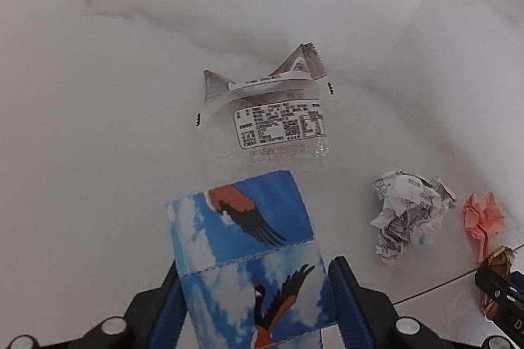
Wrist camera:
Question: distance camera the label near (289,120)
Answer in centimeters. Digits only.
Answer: 19.7

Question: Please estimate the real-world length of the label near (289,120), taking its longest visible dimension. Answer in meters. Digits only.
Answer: 0.057

